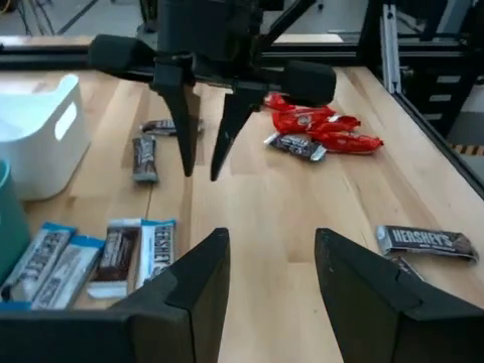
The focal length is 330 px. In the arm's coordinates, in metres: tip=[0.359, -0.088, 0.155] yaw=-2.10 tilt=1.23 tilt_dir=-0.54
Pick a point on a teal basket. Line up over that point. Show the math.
Teal basket: at (2, 228)
Where the gripper would land: below the image
Offset right in the image: about -0.193 m
Offset up in the image: about 0.098 m
Image right, in the arm's axes = (cos(yaw), sin(yaw)) = (cos(-2.10), sin(-2.10)) = (-0.505, -0.863)
Image up, in the arm's axes = (-sin(yaw), cos(yaw)) = (0.863, -0.505)
Move = offset right * image right + offset up * image up = -0.193 * (-0.505, -0.863) + 0.098 * (0.863, -0.505) = (0.182, 0.117) m
New position = tip + move = (0.359, -0.088) + (0.182, 0.117) = (0.541, 0.029) m
Length of the move = sqrt(0.182^2 + 0.117^2) = 0.216 m
Lined up before moving (within 0.02 m)? 0.216 >= 0.02, so no
